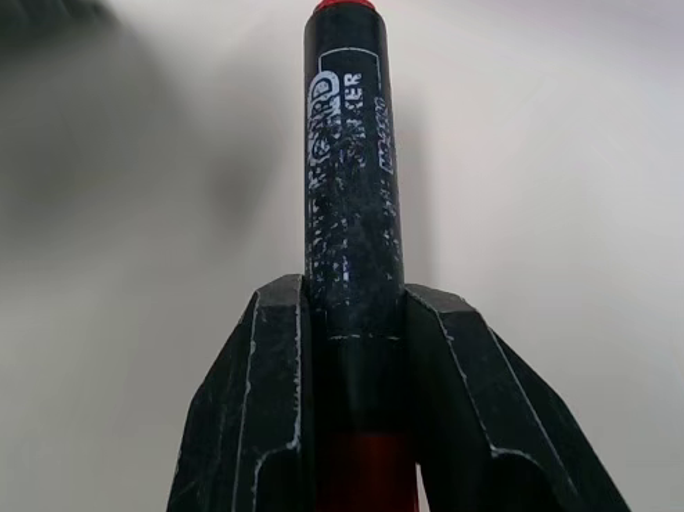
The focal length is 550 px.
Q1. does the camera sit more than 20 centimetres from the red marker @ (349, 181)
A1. nope

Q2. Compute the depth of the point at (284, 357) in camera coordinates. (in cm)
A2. 6.8

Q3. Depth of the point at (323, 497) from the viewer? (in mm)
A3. 77

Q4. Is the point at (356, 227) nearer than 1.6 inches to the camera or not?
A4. nope

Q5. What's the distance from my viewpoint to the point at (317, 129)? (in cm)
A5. 10.7

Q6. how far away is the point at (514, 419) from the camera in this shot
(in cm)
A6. 6.3

